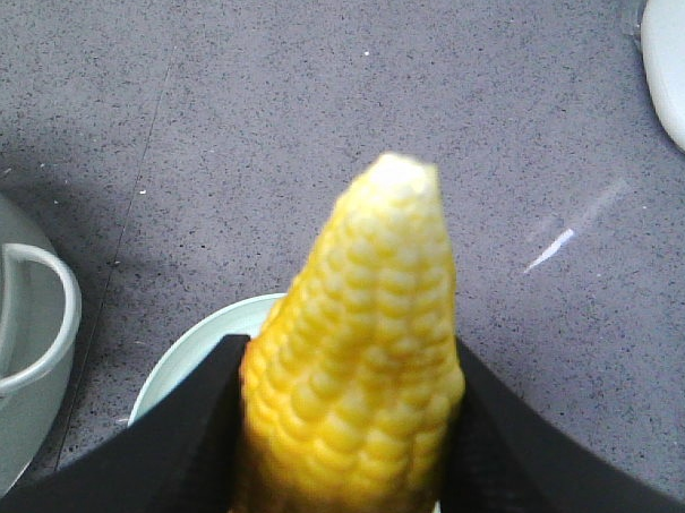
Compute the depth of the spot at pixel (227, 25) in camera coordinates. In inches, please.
Maybe 19.4 inches.
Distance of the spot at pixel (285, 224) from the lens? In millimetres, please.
The depth is 432 millimetres.
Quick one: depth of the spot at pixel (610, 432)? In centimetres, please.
The spot at pixel (610, 432) sits about 40.0 centimetres away.
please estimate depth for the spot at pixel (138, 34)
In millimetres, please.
It's about 480 millimetres away.
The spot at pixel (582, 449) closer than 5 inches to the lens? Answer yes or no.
Yes.
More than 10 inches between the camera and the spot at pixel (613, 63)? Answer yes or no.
Yes.
